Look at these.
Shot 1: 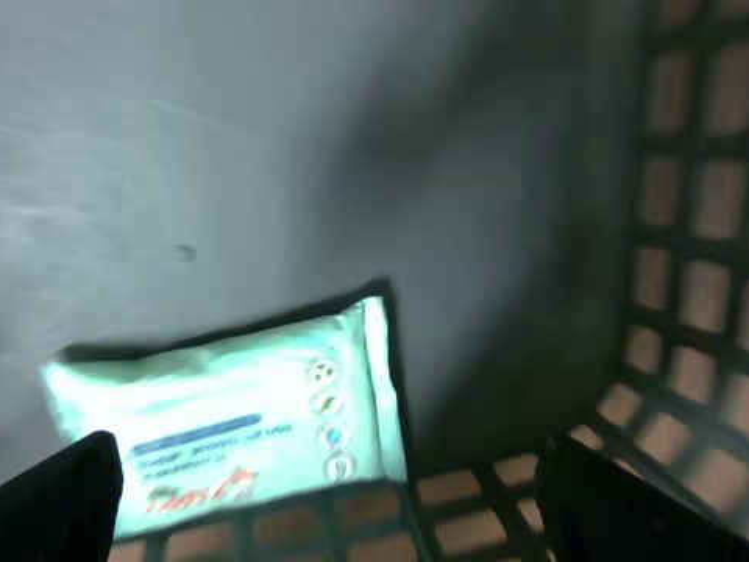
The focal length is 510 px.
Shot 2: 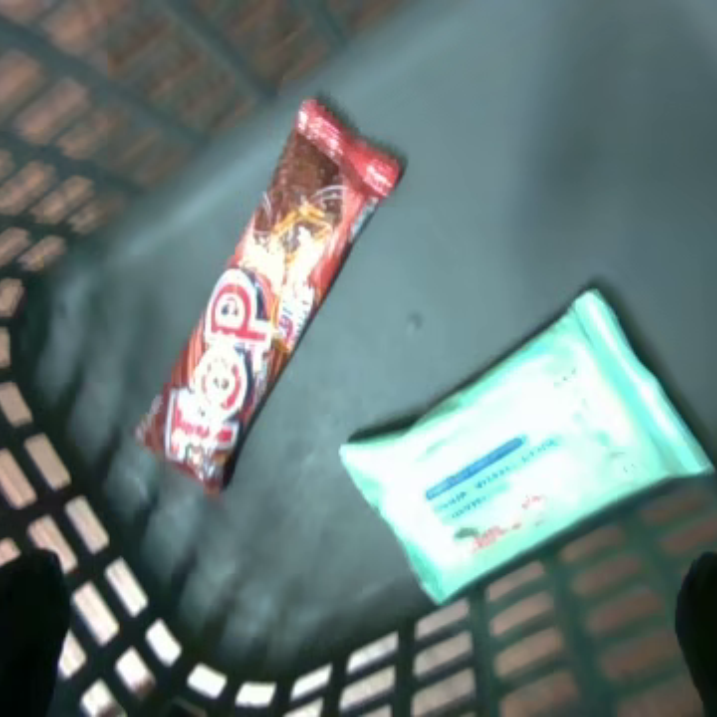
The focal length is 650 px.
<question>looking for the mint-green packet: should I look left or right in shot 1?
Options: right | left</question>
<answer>left</answer>
